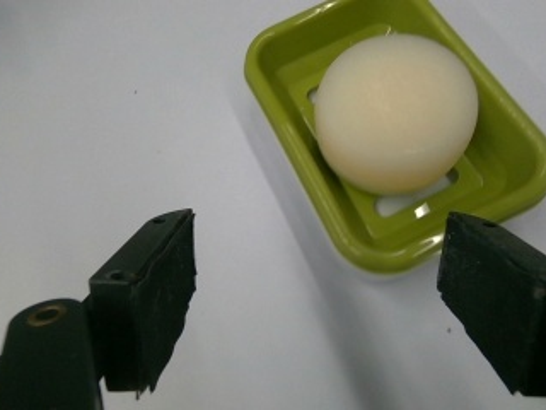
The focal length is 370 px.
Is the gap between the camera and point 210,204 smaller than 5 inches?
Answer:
Nope
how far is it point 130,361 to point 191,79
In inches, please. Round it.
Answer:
7
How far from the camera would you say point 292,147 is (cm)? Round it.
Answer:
16
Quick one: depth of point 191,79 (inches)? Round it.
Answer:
9
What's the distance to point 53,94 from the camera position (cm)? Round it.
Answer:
23
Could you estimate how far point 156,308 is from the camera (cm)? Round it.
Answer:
7
